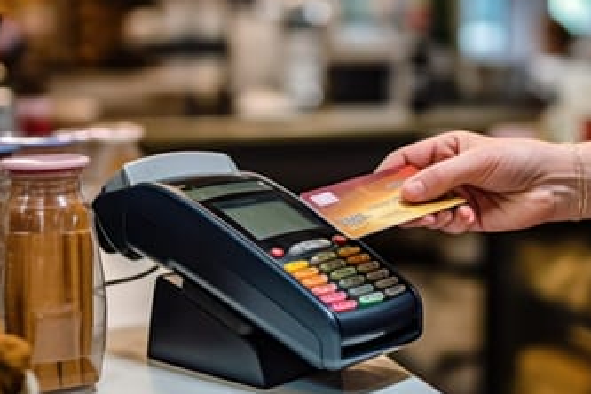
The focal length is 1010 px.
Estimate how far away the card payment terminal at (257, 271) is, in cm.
83.5
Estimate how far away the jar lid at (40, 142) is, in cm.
119.4
